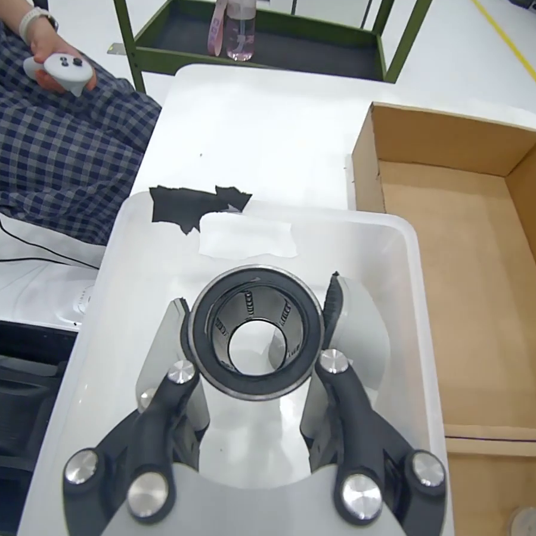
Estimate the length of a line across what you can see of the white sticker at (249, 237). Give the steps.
Real span ≈ 7.1 cm
Endpoints: (199, 233), (294, 242)
Span in pixels = √((294 - 199)² + (242 - 233)²) = 95 px
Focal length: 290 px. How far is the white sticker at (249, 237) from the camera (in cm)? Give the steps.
Depth = focal length · real span / span in pixels = 290 · 7.1 / 95 = 21.7 cm
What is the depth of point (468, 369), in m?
0.246
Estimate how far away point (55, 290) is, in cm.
51.8
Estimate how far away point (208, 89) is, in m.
0.400
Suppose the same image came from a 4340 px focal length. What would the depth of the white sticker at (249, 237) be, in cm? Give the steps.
Depth = focal length · real span / span in pixels = 4340 · 7.1 / 95 = 324.4 cm
